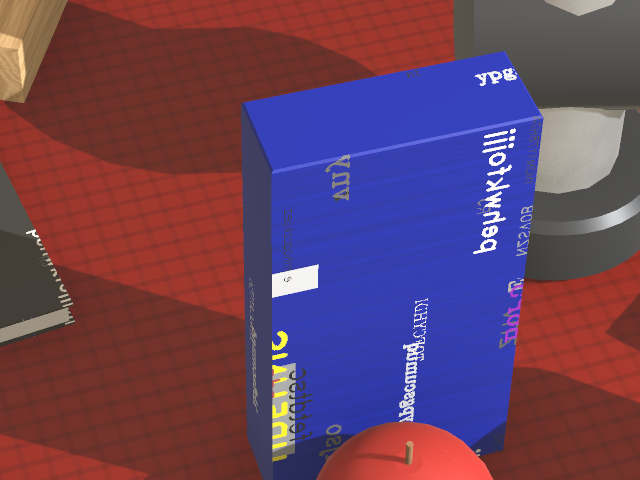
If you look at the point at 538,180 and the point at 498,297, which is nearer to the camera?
the point at 498,297

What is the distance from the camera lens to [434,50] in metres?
0.985

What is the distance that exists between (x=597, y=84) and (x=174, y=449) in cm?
22.1

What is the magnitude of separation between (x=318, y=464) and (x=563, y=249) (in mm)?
153

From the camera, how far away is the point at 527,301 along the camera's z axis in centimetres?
87.0

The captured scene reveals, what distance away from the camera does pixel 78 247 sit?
889 mm

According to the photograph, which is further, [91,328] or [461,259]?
[91,328]

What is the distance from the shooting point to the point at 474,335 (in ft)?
2.481

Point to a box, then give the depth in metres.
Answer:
(385, 257), 0.711 metres

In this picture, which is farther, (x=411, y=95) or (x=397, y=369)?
(x=397, y=369)

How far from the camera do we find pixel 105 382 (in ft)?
2.739

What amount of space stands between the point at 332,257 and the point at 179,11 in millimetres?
330

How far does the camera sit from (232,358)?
0.845 meters

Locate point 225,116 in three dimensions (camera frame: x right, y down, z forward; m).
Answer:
(-0.044, -0.057, 0.949)

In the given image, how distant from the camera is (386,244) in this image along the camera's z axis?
707 millimetres

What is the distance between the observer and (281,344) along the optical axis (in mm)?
726

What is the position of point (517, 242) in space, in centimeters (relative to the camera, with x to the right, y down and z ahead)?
(7.0, 0.1, 72.7)

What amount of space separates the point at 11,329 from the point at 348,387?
16.6 cm
